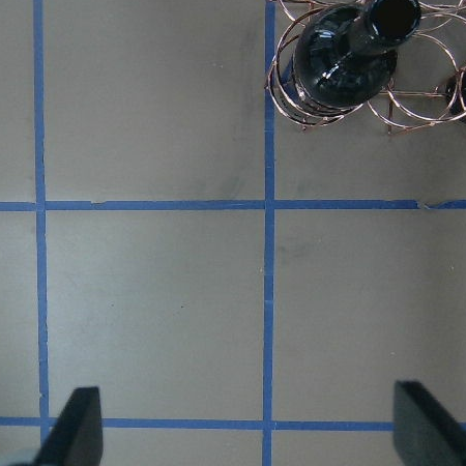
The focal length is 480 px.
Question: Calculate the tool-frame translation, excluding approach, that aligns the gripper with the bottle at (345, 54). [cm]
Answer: 7.6 right, 15.0 up

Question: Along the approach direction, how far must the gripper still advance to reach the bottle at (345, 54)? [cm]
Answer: 16.5

